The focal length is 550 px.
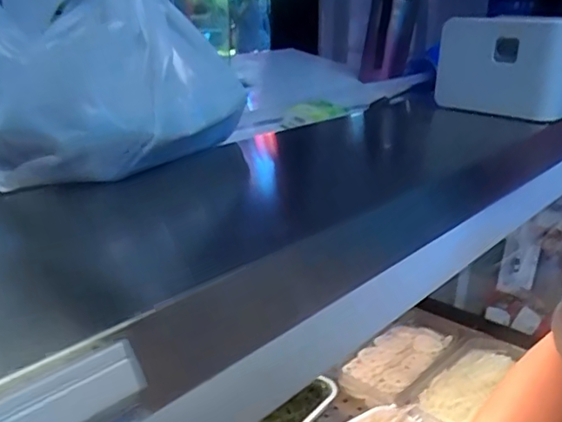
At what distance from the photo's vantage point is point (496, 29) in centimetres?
63.1

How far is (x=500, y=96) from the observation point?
639 mm

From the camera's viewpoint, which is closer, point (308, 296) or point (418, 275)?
point (308, 296)

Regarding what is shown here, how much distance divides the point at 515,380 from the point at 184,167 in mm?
331

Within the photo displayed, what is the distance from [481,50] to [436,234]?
1.127 feet

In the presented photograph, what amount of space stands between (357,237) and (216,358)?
0.420 feet

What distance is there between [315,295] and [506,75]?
456 millimetres

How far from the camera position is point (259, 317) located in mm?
267

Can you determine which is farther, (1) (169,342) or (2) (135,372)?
(1) (169,342)

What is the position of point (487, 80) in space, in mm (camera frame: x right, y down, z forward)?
(239, -150, 650)

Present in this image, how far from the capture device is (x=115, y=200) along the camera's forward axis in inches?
16.05

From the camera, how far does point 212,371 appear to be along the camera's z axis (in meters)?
0.243

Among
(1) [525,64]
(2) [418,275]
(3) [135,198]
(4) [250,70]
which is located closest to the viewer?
(2) [418,275]

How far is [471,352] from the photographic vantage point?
1.150 meters

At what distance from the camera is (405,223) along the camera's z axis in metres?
0.377

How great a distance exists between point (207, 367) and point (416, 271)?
0.178 metres

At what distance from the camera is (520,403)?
1.446 feet

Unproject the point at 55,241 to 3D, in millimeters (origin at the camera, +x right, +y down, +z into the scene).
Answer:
(-165, 22, 405)

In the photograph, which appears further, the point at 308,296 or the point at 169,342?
the point at 308,296

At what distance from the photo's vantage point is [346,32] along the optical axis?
1438mm

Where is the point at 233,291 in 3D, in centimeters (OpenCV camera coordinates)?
(-2.3, 3.9, 26.2)

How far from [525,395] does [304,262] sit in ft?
0.873

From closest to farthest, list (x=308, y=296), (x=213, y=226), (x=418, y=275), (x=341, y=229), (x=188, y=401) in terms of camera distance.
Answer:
(x=188, y=401) < (x=308, y=296) < (x=341, y=229) < (x=418, y=275) < (x=213, y=226)
